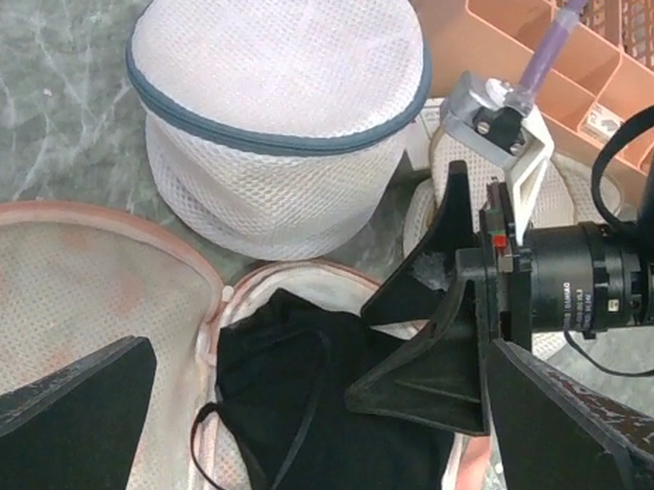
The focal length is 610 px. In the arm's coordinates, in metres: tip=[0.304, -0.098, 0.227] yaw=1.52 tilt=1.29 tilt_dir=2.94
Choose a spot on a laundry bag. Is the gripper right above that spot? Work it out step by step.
Laundry bag: pixel (279, 68)
Going straight down, the gripper lands at: (148, 438)
Error right in the image ≈ 0.028 m
Error up in the image ≈ 0.186 m
Image right, in the arm's axes = (cos(yaw), sin(yaw)) = (cos(1.52), sin(1.52)) = (0.051, 0.999)
Image up, in the arm's axes = (-sin(yaw), cos(yaw)) = (-0.999, 0.051)
Move = error right × image right + error up × image up = 0.028 × (0.051, 0.999) + 0.186 × (-0.999, 0.051) = (-0.184, 0.037) m
Target = tip + move = (0.304, -0.098) + (-0.184, 0.037) = (0.120, -0.061) m
Length of the move = √((-0.184)² + 0.037²) = 0.188 m
Lined up (within 0.02 m)? 0.188 ≥ 0.02, so no
